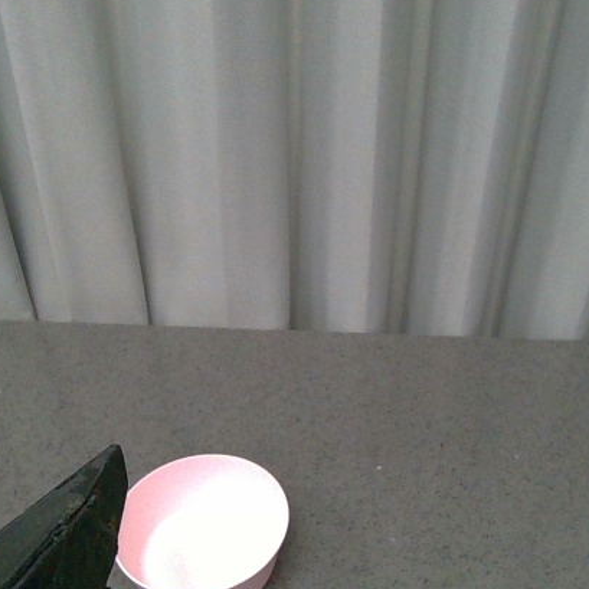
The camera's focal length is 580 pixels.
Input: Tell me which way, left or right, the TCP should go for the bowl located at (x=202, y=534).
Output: Left.
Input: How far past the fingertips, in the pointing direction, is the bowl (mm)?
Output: About 224 mm.
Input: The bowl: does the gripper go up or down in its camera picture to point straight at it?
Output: Down.
